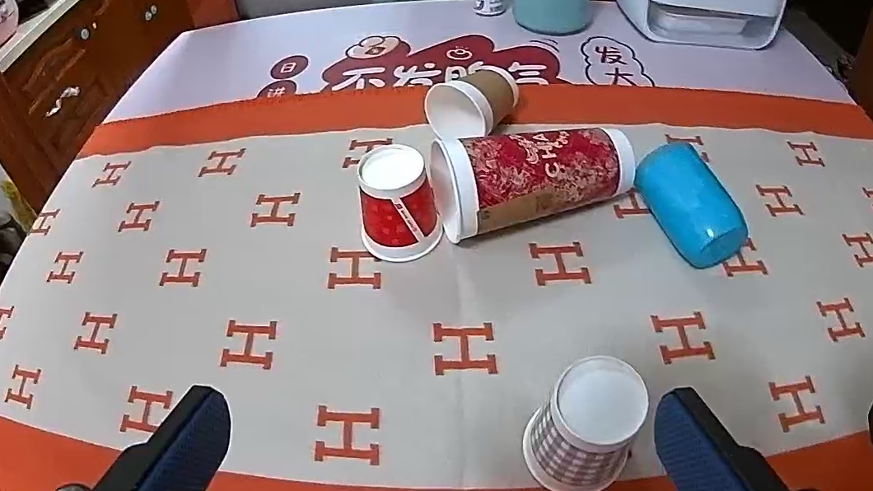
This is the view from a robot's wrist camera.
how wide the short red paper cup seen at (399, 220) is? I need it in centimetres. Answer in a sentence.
The real width of the short red paper cup seen at (399, 220) is roughly 5.8 cm.
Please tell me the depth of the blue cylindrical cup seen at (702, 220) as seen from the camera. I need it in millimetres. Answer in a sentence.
The estimated depth of the blue cylindrical cup seen at (702, 220) from the camera is 371 mm.
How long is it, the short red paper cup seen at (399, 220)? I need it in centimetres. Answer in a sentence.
The real-world length of the short red paper cup seen at (399, 220) comes to approximately 9.7 cm.
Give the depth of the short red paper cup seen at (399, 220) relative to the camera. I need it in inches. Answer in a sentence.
The short red paper cup seen at (399, 220) lies at roughly 15.6 in from the camera.
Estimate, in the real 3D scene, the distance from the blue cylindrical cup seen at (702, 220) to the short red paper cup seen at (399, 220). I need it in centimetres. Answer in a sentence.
The 3D distance between the blue cylindrical cup seen at (702, 220) and the short red paper cup seen at (399, 220) comes to 24.5 cm.
